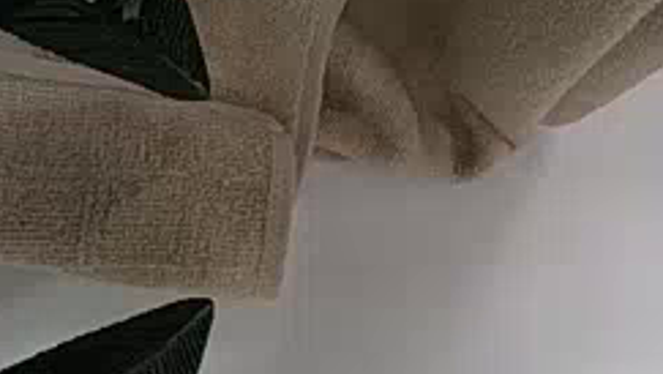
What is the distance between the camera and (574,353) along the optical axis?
309 mm

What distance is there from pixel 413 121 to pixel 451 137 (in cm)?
3.0

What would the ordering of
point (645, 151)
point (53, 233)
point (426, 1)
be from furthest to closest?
point (645, 151), point (426, 1), point (53, 233)

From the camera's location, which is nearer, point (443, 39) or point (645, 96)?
point (443, 39)

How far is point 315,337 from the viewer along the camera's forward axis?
268mm

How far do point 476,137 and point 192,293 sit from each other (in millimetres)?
145

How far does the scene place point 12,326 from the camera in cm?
22.8

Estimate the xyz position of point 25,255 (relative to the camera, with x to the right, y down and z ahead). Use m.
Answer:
(-0.100, 0.023, 0.214)

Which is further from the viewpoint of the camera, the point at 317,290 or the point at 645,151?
the point at 645,151

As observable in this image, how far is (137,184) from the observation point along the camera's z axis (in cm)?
22.4

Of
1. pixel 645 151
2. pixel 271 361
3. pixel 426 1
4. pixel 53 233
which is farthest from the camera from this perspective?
pixel 645 151

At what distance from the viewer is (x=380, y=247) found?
287mm

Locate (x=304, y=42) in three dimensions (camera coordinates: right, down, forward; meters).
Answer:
(-0.009, -0.052, 0.219)

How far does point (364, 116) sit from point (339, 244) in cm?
6.5

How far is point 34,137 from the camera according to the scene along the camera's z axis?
0.717ft

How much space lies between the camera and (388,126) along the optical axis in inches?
9.79

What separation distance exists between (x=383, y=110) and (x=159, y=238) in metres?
0.099

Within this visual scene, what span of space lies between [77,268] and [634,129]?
12.76 inches

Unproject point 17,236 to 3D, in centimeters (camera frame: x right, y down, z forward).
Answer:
(-10.2, 1.6, 21.4)

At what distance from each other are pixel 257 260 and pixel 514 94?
0.124m

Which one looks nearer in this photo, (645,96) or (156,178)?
(156,178)

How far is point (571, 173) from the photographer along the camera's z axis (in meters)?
0.336

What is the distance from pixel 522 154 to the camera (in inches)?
12.80
